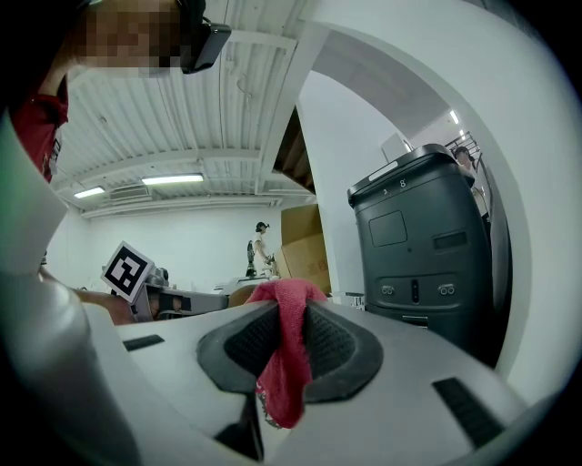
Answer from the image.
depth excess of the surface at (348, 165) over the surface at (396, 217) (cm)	60.5
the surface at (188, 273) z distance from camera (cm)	282.5
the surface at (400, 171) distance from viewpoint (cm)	41.5
